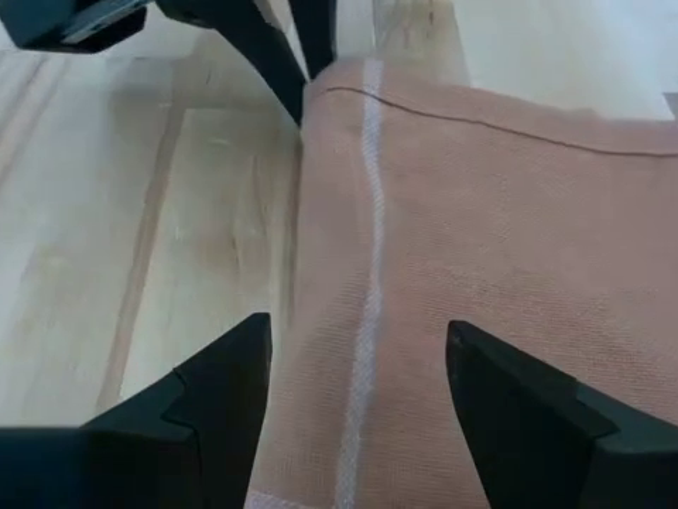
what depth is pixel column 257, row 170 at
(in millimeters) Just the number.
186
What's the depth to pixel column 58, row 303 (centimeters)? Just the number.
15.2
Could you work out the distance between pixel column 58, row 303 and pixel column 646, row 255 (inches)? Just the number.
8.1
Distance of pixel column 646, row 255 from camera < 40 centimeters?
yes
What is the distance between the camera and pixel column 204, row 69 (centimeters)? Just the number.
21.5
